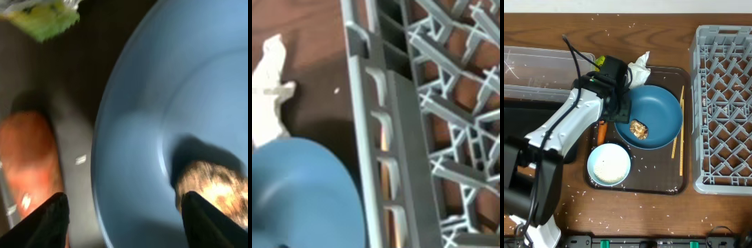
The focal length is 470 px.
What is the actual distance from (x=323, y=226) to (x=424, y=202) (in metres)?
0.138

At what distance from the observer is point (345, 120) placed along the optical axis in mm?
505

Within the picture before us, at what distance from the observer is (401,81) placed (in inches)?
16.81

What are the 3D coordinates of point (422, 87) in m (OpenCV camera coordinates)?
(0.045, -0.034, 0.440)

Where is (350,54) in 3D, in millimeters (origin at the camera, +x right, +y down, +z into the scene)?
(-18, -55, 389)

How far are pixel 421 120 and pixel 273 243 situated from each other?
0.214 meters

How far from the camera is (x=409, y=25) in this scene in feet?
1.550

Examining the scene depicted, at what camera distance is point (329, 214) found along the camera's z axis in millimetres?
482

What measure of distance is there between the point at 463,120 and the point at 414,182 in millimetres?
68

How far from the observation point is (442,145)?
425 millimetres

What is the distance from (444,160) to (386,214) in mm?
71

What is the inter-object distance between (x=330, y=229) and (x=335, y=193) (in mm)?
36

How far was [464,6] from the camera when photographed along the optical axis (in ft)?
1.453

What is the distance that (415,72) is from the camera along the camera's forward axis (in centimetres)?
44.9

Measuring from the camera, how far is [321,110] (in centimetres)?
52.7

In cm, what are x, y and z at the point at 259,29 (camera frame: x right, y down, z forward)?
(-13.8, -11.5, 62.5)

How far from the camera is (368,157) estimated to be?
35.4 centimetres
